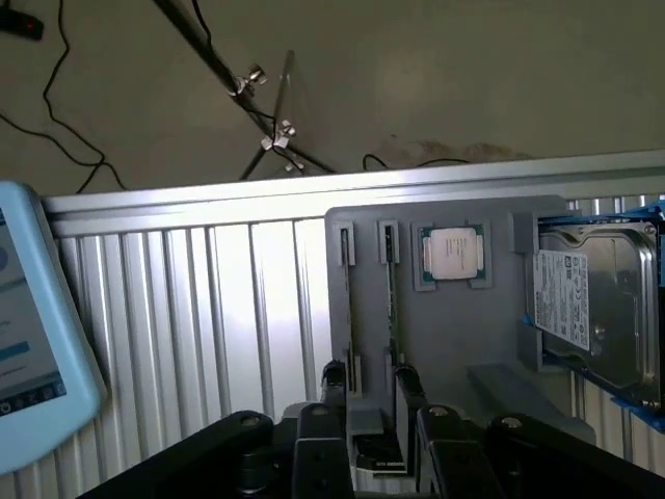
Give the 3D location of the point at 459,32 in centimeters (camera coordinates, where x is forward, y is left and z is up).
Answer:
(122.6, -38.7, 67.0)

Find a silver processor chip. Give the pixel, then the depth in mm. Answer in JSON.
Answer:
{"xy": [453, 254], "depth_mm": 335}

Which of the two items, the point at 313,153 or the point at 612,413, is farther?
the point at 313,153

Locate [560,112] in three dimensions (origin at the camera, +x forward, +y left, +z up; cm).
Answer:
(121.6, -68.6, 42.4)

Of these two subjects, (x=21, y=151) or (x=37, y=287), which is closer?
(x=37, y=287)

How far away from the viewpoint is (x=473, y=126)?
1225mm

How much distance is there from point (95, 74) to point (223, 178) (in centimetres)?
52.2

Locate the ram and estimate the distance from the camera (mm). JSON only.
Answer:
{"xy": [392, 301], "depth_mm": 343}

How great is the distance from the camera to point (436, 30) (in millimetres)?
1228

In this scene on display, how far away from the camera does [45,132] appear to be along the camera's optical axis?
1259 mm

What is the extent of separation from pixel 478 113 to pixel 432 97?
0.480 ft

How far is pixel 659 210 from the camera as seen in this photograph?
0.202m

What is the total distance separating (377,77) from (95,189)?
0.932 metres

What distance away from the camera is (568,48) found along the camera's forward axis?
1.217 m

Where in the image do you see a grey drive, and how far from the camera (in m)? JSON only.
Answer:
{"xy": [592, 301], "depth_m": 0.248}

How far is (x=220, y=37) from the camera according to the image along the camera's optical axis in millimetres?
1237

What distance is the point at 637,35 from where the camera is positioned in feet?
3.970

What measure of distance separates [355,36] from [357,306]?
1129 millimetres

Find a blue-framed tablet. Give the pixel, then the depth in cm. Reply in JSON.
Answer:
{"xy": [32, 334], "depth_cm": 33.0}

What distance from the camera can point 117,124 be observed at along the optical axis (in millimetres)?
1251

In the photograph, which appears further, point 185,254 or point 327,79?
point 327,79
